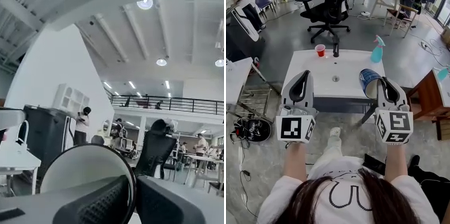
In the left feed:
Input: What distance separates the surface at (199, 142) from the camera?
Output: 392.7 centimetres
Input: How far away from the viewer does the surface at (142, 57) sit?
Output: 700.4 centimetres
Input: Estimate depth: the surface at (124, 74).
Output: 753.9 centimetres
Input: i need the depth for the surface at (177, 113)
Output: 551.2 centimetres
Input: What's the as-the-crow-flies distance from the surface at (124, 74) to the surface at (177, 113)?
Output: 414.1 centimetres
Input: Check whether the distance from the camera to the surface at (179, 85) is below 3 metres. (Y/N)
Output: N
